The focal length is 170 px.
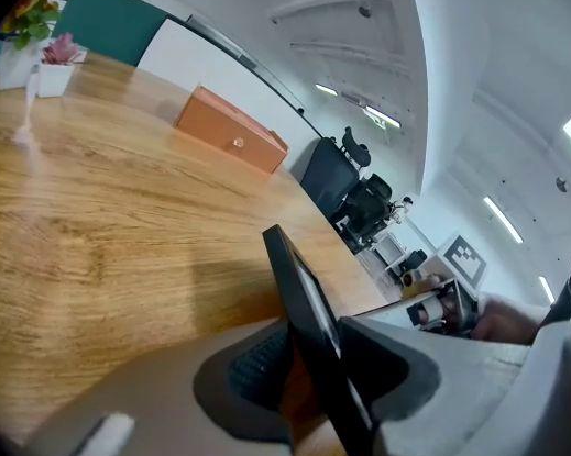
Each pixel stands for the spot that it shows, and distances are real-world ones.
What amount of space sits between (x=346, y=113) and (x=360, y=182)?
13.648 feet

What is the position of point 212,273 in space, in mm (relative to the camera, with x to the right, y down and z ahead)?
(-61, 36, 132)

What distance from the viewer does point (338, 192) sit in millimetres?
1260

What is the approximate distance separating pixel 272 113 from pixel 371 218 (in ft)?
4.174

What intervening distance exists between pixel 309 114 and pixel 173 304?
20.186 ft

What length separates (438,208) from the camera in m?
3.097

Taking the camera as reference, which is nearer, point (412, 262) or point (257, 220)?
point (257, 220)

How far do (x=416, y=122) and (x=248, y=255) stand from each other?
255.6 centimetres

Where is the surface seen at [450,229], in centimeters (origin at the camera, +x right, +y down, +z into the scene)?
(401.6, -2.4, 289.1)

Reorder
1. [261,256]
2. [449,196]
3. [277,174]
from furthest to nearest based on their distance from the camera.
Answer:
[449,196] > [277,174] > [261,256]

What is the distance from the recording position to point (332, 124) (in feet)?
14.705

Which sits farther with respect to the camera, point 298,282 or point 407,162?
point 407,162

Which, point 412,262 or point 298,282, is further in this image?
point 412,262

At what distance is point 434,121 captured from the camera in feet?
4.452

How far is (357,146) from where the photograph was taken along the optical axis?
105.0 cm

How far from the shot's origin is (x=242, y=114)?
37.5cm

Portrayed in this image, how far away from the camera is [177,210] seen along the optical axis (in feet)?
0.498

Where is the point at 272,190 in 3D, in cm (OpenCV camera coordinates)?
(-2.9, -7.9, 35.2)

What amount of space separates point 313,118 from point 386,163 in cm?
278.1

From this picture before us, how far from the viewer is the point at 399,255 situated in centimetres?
367.9

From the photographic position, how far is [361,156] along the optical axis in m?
1.092

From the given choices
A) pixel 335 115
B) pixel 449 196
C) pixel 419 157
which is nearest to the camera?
pixel 419 157

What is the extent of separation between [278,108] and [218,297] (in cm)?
91.0
